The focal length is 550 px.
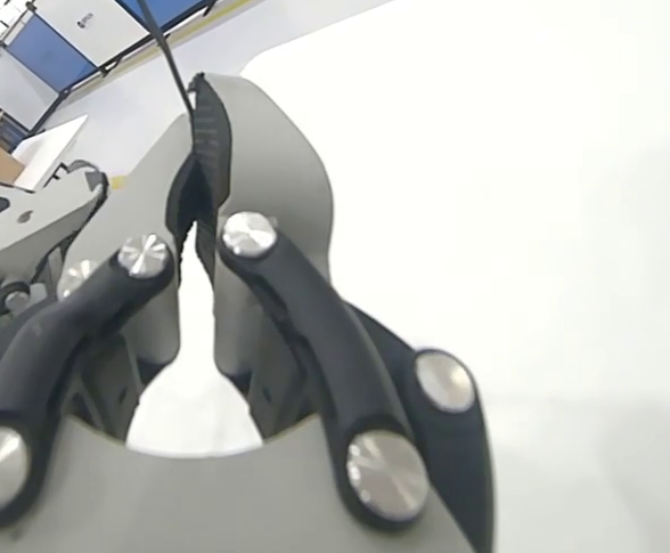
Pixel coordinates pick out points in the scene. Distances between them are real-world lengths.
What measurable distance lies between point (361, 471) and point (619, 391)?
0.214 metres

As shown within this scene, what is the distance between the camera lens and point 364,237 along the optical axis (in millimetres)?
382

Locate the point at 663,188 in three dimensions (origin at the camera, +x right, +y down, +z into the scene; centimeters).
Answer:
(15.0, -4.7, 28.1)

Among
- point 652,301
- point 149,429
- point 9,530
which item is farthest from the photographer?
point 149,429

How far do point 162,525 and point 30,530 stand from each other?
15 mm

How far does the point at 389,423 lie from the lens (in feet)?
0.250

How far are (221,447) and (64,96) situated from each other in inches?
200.15

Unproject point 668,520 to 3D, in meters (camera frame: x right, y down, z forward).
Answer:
(0.105, 0.073, 0.232)

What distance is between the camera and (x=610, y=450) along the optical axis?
0.821 feet

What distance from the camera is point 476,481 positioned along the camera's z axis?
0.262 feet

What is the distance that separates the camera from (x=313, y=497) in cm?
7.1

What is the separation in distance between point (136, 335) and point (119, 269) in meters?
0.011

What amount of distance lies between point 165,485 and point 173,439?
35.0 cm

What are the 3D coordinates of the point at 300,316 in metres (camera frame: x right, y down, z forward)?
(-0.005, 0.005, 0.083)

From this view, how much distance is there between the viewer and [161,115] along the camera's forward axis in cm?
264.2

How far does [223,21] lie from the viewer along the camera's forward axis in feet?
9.309

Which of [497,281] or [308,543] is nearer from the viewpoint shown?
[308,543]

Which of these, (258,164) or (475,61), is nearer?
(258,164)

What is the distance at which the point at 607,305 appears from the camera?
274 mm

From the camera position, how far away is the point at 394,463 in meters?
0.073

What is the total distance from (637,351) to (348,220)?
0.620ft

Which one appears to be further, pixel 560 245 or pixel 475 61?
pixel 475 61

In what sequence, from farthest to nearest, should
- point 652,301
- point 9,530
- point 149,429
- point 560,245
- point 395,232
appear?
1. point 149,429
2. point 395,232
3. point 560,245
4. point 652,301
5. point 9,530
